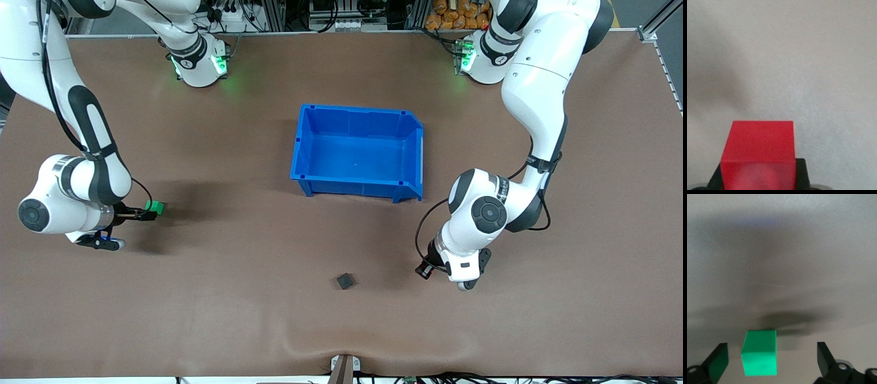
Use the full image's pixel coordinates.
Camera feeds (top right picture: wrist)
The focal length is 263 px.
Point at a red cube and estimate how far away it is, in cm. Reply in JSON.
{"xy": [758, 166], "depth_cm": 12.3}
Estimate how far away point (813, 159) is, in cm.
23.9
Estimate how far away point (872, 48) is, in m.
0.227
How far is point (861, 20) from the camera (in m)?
0.219
